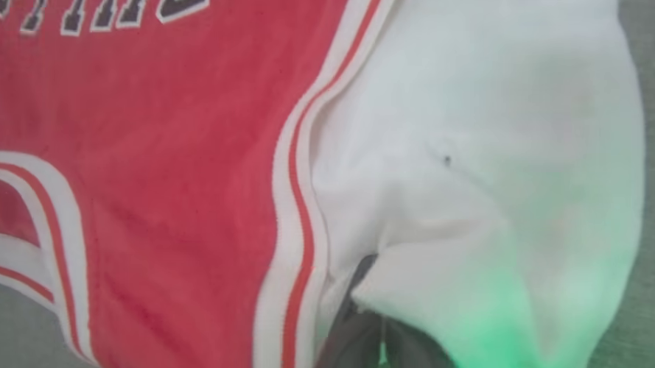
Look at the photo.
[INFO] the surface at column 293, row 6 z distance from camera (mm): 133
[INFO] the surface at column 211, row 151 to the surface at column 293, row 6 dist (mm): 59
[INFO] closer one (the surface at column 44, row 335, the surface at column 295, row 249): surface at column 295, row 249
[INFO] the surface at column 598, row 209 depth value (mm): 84
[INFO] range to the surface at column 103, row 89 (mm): 161
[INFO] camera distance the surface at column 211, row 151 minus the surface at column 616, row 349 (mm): 50
